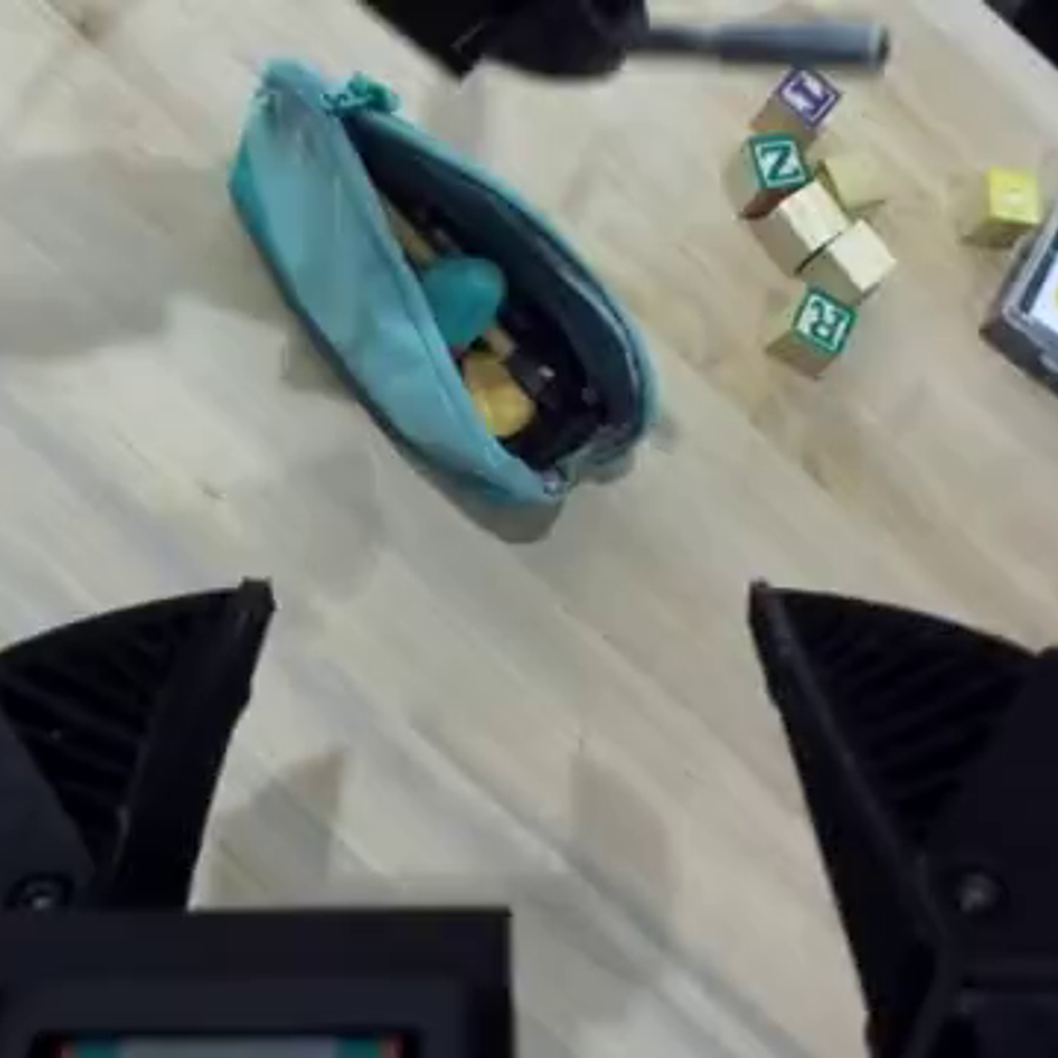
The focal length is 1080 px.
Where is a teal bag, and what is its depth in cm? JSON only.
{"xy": [330, 142], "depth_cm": 43.6}
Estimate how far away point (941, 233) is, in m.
0.598
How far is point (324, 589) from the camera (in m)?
0.486
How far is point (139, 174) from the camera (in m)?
0.512
